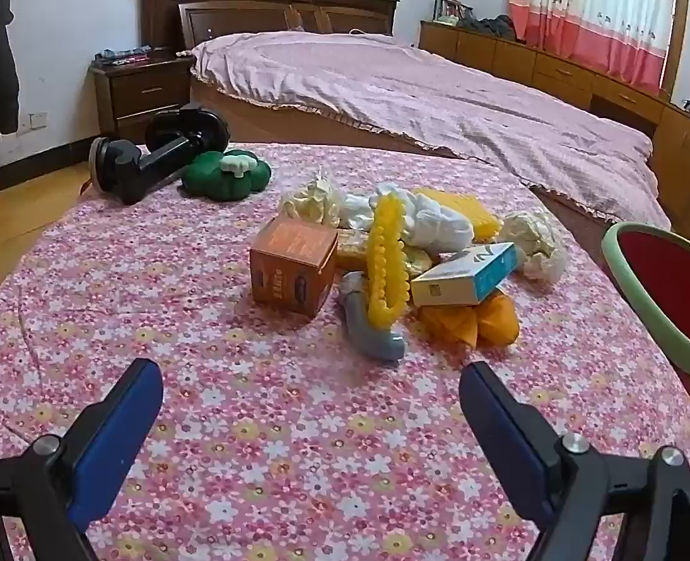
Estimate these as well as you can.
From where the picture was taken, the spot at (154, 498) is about 147mm away.
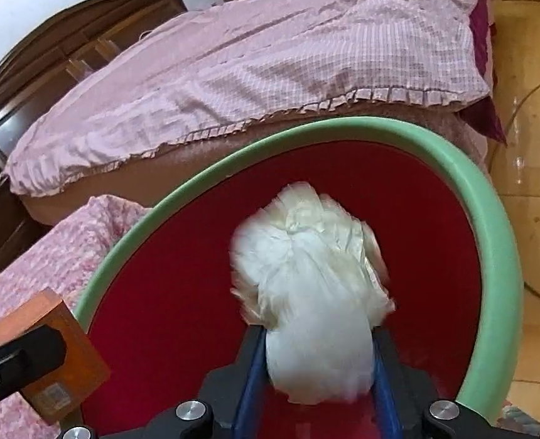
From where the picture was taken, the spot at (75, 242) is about 366mm away.
